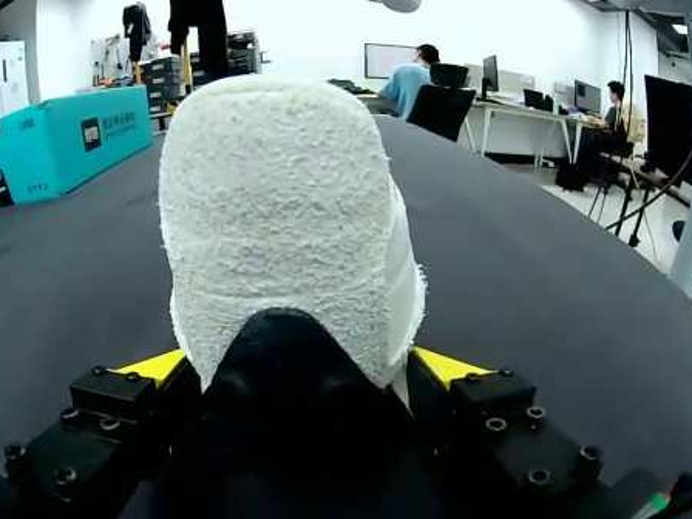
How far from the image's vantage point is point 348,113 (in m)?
0.073

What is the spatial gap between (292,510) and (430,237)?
211mm

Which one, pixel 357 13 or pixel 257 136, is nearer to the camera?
pixel 257 136

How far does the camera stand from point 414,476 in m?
0.095

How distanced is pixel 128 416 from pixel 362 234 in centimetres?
7.3

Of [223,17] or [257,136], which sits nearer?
[257,136]

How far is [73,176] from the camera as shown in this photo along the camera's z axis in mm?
375

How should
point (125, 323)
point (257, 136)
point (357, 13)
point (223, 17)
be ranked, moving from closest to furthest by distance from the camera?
1. point (257, 136)
2. point (125, 323)
3. point (223, 17)
4. point (357, 13)

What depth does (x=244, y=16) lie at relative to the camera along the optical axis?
2.359m

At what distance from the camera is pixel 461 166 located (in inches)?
17.53

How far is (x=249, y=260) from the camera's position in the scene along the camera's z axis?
76 millimetres

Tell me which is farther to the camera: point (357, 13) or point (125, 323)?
point (357, 13)

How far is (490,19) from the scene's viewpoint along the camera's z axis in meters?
2.641

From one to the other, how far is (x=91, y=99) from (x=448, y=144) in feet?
2.231

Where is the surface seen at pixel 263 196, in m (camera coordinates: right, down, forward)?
(-0.019, -0.014, 0.073)

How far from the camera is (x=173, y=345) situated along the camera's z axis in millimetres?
144

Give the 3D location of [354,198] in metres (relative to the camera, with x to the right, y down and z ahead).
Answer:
(0.002, -0.015, 0.078)

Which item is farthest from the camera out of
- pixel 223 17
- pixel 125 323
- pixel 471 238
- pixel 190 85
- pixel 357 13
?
pixel 357 13

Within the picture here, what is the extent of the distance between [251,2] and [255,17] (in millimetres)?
181

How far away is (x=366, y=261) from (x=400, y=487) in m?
0.080

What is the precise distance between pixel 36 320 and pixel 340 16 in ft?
11.023

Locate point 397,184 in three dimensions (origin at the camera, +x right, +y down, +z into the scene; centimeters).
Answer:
(6.0, -8.4, 36.2)

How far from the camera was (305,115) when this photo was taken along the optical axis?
0.229 feet
